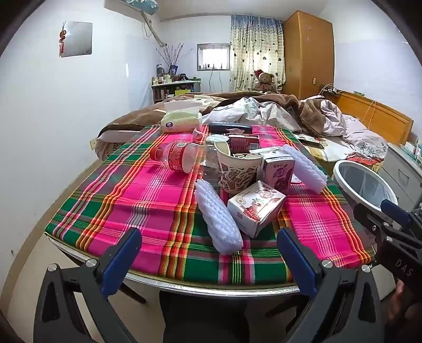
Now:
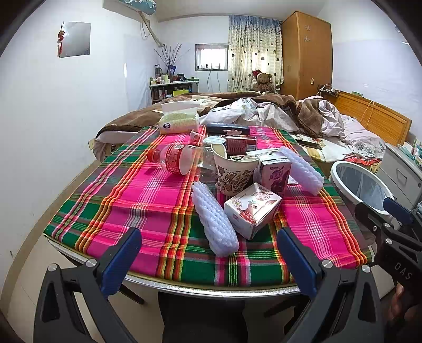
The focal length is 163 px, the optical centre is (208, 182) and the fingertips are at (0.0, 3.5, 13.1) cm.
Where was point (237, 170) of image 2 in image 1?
[241, 168]
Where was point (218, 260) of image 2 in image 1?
[221, 258]
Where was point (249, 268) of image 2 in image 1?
[253, 267]
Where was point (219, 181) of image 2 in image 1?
[223, 179]
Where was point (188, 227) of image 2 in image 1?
[191, 225]
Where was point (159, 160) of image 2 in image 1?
[162, 158]
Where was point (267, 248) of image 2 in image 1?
[271, 246]
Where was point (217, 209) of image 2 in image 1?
[221, 206]
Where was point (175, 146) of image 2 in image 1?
[178, 144]
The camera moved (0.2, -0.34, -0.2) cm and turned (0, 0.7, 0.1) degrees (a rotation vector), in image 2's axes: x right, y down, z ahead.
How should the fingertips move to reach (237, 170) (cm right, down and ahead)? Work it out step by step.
Same point in image 1: (241, 168)
Lens distortion: small
Corrected for the turn = (241, 168) rotated by (0, -0.7, -0.1) degrees = (239, 168)
Disparity in x = 239 − 237 = 2 px, too small to triangulate
Depth by eye ≈ 22.8 cm
Right of the camera = (x − centre x) × depth / focal length = (237 − 208) × 22.8 / 163 = 4.1 cm
Down from the camera = (y − centre y) × depth / focal length = (170 − 182) × 22.8 / 163 = -1.7 cm
From the fingertips = (right, down, depth) − fingertips = (4.1, -1.7, 22.8) − (0.0, 3.5, 13.1) = (4.1, -5.2, 9.7) cm
Would closing now pinch that exact spot? no
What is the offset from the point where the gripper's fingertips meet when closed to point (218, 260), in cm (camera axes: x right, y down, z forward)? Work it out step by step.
Same point in image 1: (221, 258)
Lens distortion: small
Corrected for the turn = (221, 258) rotated by (0, -0.7, -0.1) degrees = (219, 258)
Disparity in y = 258 − 260 = -2 px, too small to triangulate
Depth by eye ≈ 16.9 cm
Right of the camera ≈ 1.1 cm
Down from the camera ≈ 8.8 cm
From the fingertips = (right, down, depth) − fingertips = (1.1, 8.8, 16.9) − (0.0, 3.5, 13.1) = (1.1, 5.3, 3.8) cm
Would closing now pinch that exact spot? no
